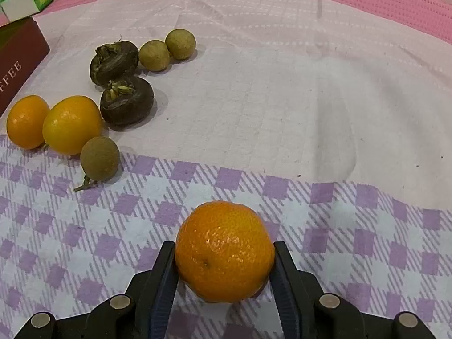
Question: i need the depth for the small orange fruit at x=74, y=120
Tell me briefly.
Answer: 14.2 centimeters.

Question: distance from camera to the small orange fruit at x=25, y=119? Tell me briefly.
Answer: Somewhere near 15.0 centimeters.

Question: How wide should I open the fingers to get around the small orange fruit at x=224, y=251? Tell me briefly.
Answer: 3.9 centimeters

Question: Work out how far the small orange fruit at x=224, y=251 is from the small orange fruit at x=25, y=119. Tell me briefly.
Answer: ~16.2 centimeters

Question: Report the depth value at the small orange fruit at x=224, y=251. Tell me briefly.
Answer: Approximately 9.6 centimeters.

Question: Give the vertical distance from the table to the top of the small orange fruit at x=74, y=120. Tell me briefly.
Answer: It reaches 3.2 centimeters.

